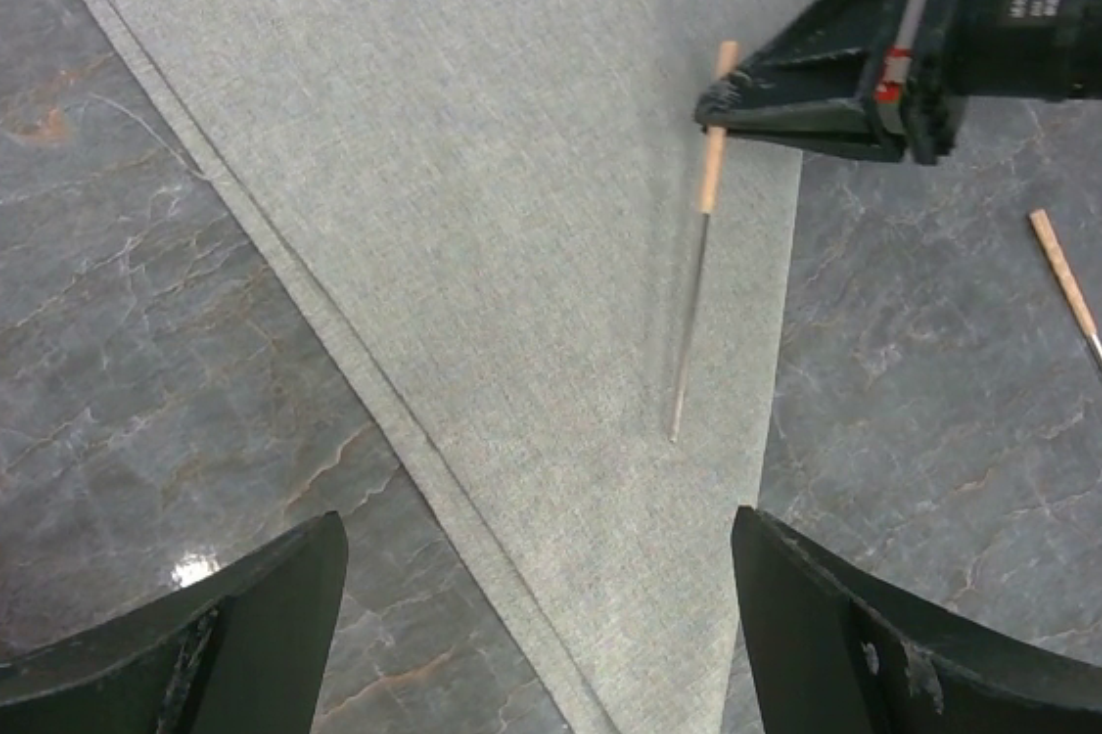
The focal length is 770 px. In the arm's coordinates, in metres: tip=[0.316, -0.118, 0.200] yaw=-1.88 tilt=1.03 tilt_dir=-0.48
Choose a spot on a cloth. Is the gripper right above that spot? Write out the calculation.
Cloth: at (453, 147)
Where the gripper would land: (425, 533)
Offset right in the picture ≈ 0.009 m
Offset up in the picture ≈ 0.173 m
Picture right, in the arm's axes = (cos(yaw), sin(yaw)) = (cos(-1.88), sin(-1.88)) = (-0.304, -0.953)
Picture up, in the arm's axes = (-sin(yaw), cos(yaw)) = (0.953, -0.304)
Move = offset right * picture right + offset up * picture up = 0.009 * (-0.304, -0.953) + 0.173 * (0.953, -0.304) = (0.162, -0.061) m
New position = tip + move = (0.316, -0.118) + (0.162, -0.061) = (0.478, -0.179) m
Length of the move = sqrt(0.162^2 + (-0.061)^2) = 0.173 m
Lined up (within 0.02 m)? 0.173 >= 0.02, so no
